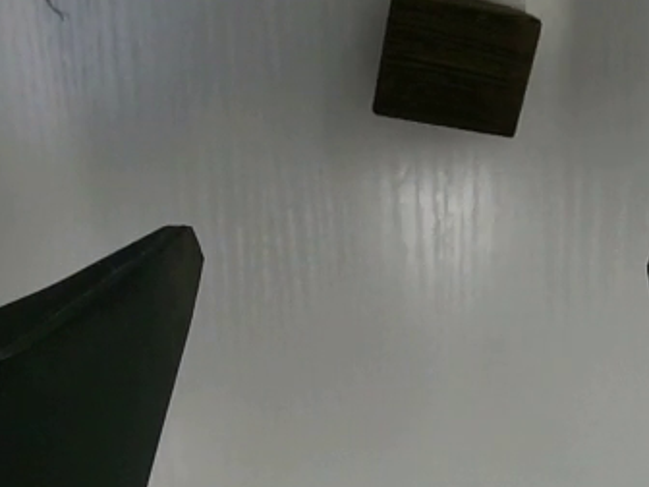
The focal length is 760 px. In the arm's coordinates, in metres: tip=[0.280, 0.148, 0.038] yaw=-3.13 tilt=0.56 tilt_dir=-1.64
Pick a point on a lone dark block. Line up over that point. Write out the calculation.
Lone dark block: at (454, 62)
Spot straight below the gripper: (407, 170)
Gap right in the picture ≈ 0.011 m
Gap up in the picture ≈ 0.032 m
Picture right, in the arm's axes = (cos(yaw), sin(yaw)) = (cos(-3.13), sin(-3.13)) = (-1.000, -0.012)
Picture up, in the arm's axes = (-sin(yaw), cos(yaw)) = (0.012, -1.000)
Move = gap right × picture right + gap up × picture up = 0.011 × (-1.000, -0.012) + 0.032 × (0.012, -1.000) = (-0.011, -0.032) m
New position = tip + move = (0.280, 0.148) + (-0.011, -0.032) = (0.269, 0.116) m
Distance to move = √((-0.011)² + (-0.032)²) = 0.034 m
Already lined up (within 0.02 m)? 0.034 ≥ 0.02, so no
